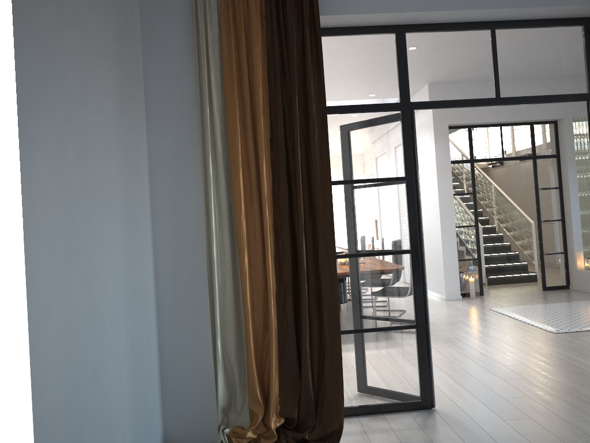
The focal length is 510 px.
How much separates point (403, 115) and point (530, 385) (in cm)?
228

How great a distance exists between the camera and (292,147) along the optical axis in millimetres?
3264

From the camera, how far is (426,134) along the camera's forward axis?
8258 mm

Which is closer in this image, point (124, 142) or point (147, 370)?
point (124, 142)

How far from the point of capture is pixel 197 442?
3235 millimetres

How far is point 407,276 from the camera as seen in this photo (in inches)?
141

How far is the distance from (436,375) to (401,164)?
189 cm

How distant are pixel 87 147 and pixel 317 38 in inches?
67.3

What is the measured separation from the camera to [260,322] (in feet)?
10.5

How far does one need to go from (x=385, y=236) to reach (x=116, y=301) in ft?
6.27

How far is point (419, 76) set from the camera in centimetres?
363

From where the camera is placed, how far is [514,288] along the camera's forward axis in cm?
854

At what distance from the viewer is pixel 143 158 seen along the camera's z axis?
10.3 ft

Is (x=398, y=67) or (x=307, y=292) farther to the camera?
(x=398, y=67)

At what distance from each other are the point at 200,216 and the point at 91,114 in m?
1.21

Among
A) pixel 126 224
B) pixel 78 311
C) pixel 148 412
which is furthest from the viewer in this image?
pixel 148 412

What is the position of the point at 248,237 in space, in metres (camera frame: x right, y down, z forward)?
(-0.29, 0.19, 3.21)

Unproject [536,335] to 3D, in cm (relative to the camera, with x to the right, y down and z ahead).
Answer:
(253, 134, 536)

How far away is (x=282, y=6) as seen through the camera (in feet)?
10.7

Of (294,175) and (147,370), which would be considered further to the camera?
(294,175)

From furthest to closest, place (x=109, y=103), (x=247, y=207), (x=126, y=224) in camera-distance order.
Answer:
1. (x=247, y=207)
2. (x=126, y=224)
3. (x=109, y=103)

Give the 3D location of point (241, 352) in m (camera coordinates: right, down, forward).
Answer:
(-0.34, 0.91, 3.22)

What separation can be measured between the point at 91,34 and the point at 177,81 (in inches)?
40.8
